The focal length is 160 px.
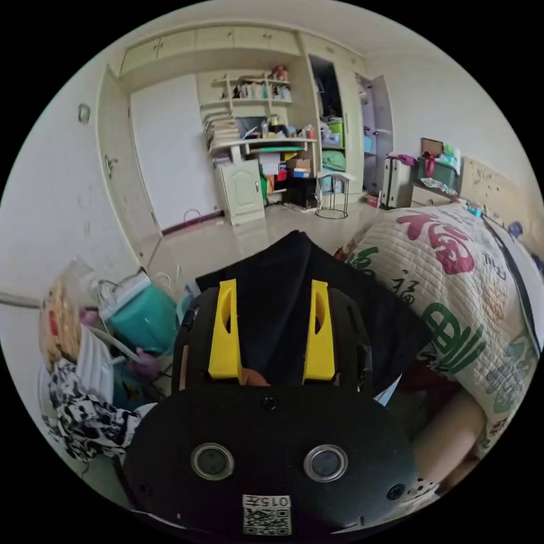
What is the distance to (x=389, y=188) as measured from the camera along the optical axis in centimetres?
299.3

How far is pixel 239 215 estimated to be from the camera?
8.731 ft

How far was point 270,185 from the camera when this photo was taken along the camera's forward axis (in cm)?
295.3

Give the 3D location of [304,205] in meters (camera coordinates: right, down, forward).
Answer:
(0.602, -1.533, 3.160)

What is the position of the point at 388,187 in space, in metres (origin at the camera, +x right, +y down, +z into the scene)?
(2.820, -2.241, 3.007)

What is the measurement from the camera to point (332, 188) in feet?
10.954

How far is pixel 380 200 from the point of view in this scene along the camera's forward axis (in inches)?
132.45

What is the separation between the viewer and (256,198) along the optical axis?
8.621ft

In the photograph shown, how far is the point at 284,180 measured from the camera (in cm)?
318.0

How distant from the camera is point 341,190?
11.298ft

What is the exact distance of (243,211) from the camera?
2659 mm

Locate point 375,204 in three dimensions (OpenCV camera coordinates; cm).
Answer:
(266.9, -194.8, 348.2)
